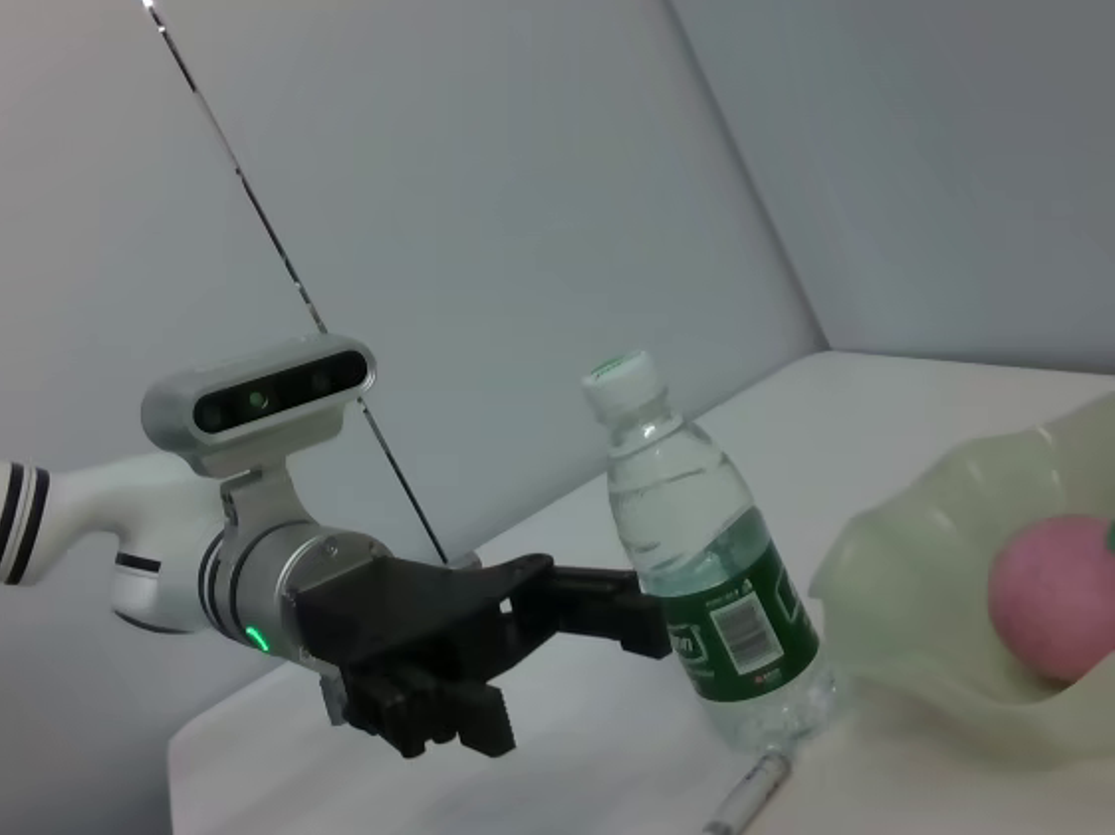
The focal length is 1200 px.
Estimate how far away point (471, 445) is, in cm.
94.4
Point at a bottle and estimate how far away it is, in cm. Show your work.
Position in the image: (693, 532)
Edges: (607, 362), (797, 741)
Size in pixels = sqrt((797 - 607)^2 + (741 - 362)^2) = 424 px
Physical size: about 18.0 cm
Depth = focal length * physical size / size in pixels = 1200 * 18.0 / 424 = 50.9 cm
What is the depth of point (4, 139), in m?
0.820
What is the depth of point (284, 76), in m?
0.878
